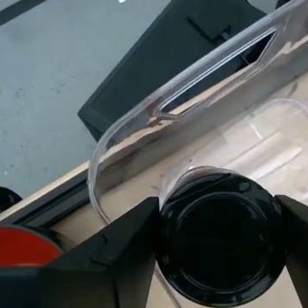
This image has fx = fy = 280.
Find the distance between pixel (x=304, y=140) and the camera. Give it in centimetres. Answer in a sentence. -> The distance between the camera and pixel (x=304, y=140) comes out to 20.6 centimetres.
Find the distance between the black lid at (x=221, y=235) and the camera. Give it in centimetres. Answer in a sentence. -> The distance between the camera and the black lid at (x=221, y=235) comes out to 8.6 centimetres.
Find the distance between pixel (x=114, y=293) and the camera. Give it in centimetres. Answer in a sentence. -> The distance between the camera and pixel (x=114, y=293) comes out to 6.2 centimetres.
Find the distance between pixel (x=107, y=248) and the camera. Give it in centimetres. Answer in a sentence. -> The distance between the camera and pixel (x=107, y=248) comes out to 6.7 centimetres.
Find the distance between pixel (x=249, y=293) and the camera. Give it in centimetres. Answer in a sentence. -> The distance between the camera and pixel (x=249, y=293) comes out to 8.3 centimetres.
Find the distance between pixel (x=66, y=156) and the camera. Give it in centimetres. Answer in a sentence. -> The distance between the camera and pixel (x=66, y=156) comes out to 114.9 centimetres.
Looking at this photo, what's the depth of pixel (x=140, y=193)? Give it in centimetres. Answer in a sentence. -> Pixel (x=140, y=193) sits 21.9 centimetres from the camera.
